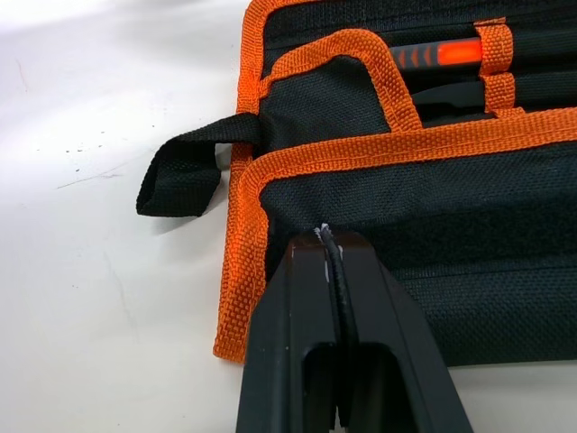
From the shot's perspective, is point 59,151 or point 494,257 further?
point 59,151

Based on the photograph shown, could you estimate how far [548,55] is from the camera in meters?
0.121

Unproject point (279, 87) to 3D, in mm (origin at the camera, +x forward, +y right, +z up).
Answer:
(134, -4, 49)

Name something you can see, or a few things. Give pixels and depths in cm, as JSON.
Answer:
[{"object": "tool roll", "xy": [469, 226], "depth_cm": 9.4}]

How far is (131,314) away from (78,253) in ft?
0.104

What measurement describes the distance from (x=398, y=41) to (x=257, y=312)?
116 millimetres

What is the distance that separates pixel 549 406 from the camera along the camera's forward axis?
82 mm

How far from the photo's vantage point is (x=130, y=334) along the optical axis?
100 millimetres

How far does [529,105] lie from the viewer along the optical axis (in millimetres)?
120

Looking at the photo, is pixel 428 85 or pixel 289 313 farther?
pixel 428 85

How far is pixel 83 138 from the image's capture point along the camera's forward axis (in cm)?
14.8

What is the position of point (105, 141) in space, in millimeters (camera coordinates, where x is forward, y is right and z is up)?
(146, -76, 31)

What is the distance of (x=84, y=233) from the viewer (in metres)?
0.121

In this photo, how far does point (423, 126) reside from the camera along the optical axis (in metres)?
0.113

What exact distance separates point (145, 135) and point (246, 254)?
0.079 meters

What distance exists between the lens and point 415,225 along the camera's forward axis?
0.097 metres

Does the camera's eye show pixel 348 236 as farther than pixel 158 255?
No

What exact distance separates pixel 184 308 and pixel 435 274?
71 mm
